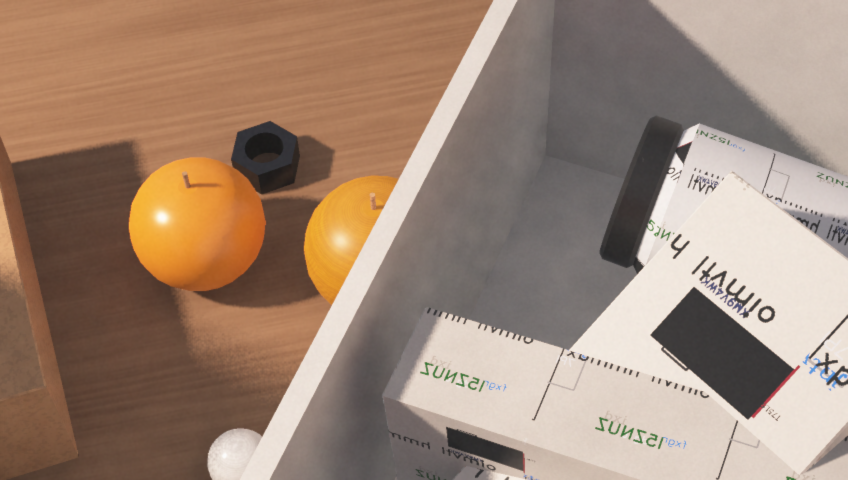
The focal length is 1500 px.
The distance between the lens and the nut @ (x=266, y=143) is 80 centimeters.
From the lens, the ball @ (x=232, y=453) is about 67 centimeters away.
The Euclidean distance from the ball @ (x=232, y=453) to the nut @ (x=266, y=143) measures 20 centimeters.
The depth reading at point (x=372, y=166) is 80 centimeters.
